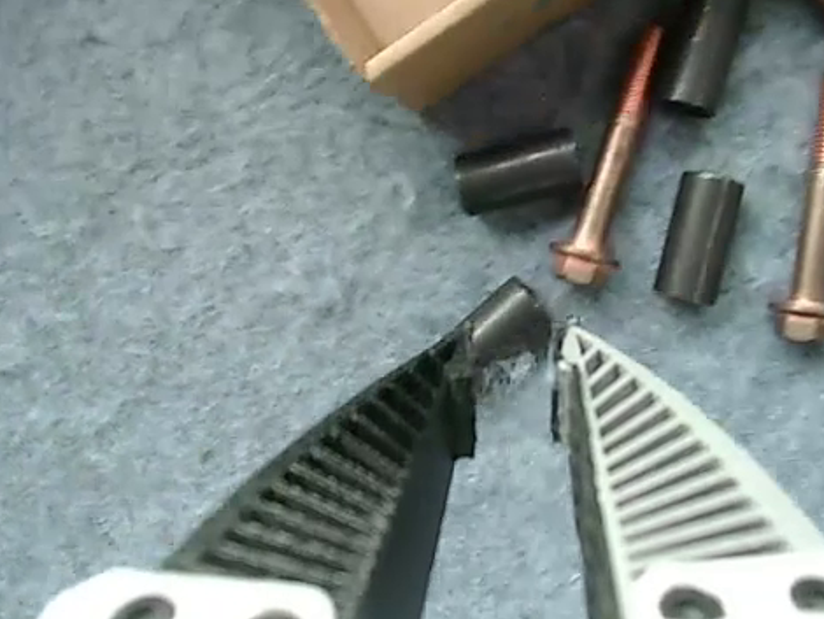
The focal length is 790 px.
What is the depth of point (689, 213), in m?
0.213
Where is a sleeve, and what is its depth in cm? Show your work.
Location: (519, 170)
Edges: (457, 184), (579, 159)
Size in the image = √((579 − 457)² + (184 − 159)²) = 125 px
Physical size ≈ 3.4 cm
Depth = focal length × physical size / size in the image = 790 × 3.4 / 125 = 21.5 cm
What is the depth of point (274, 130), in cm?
24.3
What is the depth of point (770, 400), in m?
0.224
